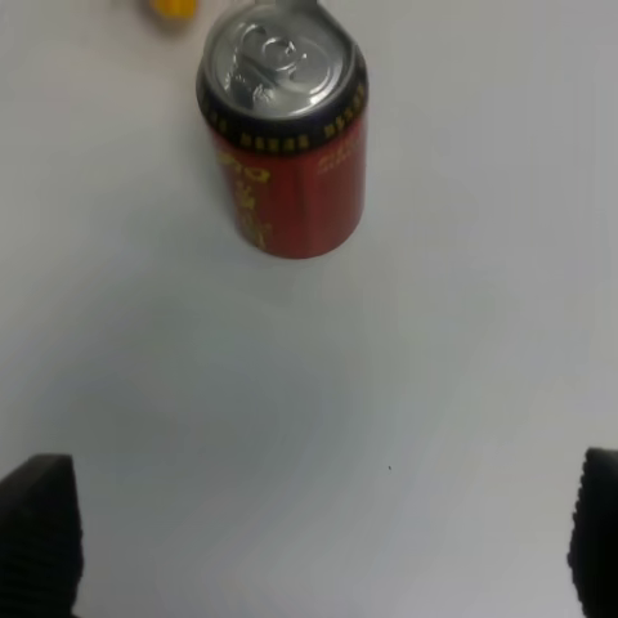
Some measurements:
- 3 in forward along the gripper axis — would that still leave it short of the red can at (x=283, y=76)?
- yes
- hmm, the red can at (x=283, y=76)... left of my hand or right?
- Confirmed: left.
